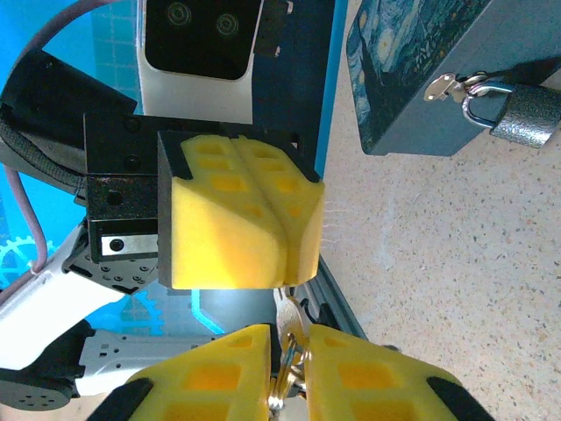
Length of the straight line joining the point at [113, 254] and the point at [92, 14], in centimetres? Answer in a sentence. Measured in 3D, the distance from the point at [113, 254] to the point at [92, 14] is 58.7cm.
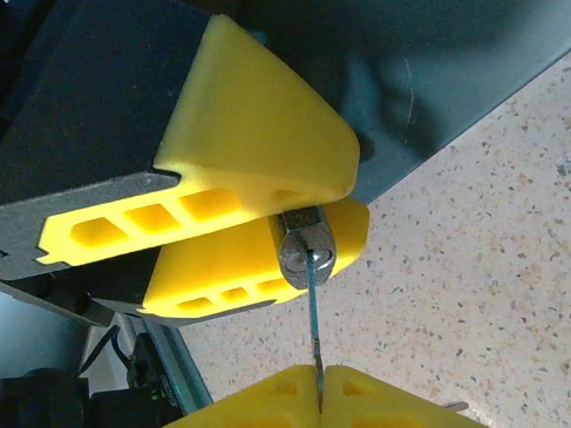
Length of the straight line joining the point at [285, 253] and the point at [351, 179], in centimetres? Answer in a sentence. Measured in 3D, the distance from the point at [285, 253] to the point at [351, 179] is 2.1cm.
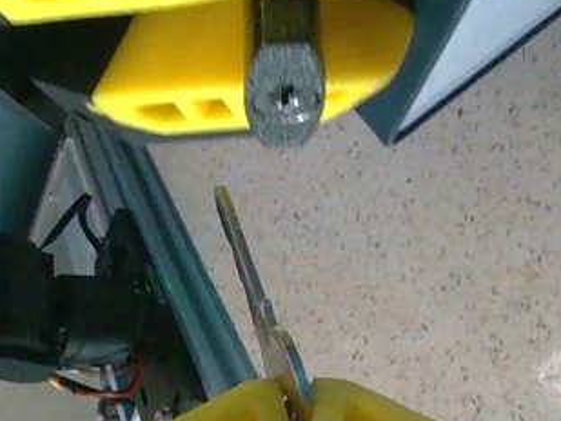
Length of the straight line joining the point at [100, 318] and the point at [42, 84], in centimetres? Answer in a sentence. Measured in 3D, the distance from the point at [100, 318] to the point at [42, 84] is 36.8cm.
